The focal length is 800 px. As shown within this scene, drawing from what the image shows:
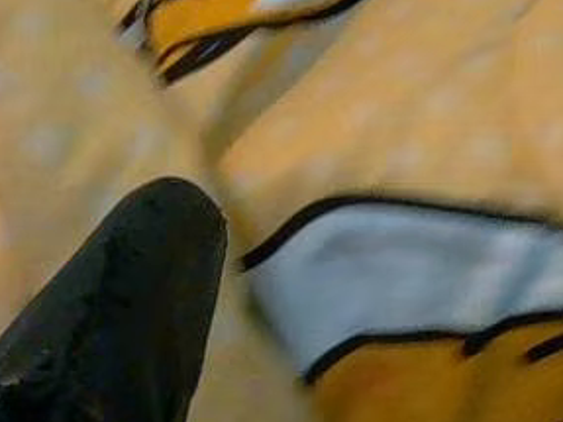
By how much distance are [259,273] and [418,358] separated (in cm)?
6.3

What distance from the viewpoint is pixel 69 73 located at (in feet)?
0.84

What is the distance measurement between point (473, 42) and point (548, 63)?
0.101ft

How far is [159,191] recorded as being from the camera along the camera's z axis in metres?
0.10

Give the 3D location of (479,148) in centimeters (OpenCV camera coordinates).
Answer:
(6.9, -2.2, 27.0)

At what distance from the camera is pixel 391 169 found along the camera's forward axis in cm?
27.3

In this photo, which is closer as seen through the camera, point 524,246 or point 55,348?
point 55,348

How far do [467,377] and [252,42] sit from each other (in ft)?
0.48

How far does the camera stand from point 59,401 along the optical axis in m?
0.07

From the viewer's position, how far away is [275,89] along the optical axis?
299 millimetres

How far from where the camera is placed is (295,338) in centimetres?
28.8

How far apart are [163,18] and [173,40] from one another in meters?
0.03

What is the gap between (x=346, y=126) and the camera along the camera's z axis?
0.28 metres

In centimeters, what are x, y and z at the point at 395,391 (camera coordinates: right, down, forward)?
(4.1, 6.5, 28.7)

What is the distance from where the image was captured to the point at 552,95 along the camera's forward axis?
27.4cm

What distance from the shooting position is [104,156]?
0.821 feet

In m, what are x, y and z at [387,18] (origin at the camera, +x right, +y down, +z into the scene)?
(0.043, -0.078, 0.316)

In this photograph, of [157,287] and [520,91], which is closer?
[157,287]

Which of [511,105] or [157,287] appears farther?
[511,105]

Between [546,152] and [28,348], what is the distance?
0.744ft

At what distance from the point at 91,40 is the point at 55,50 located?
0.01 meters
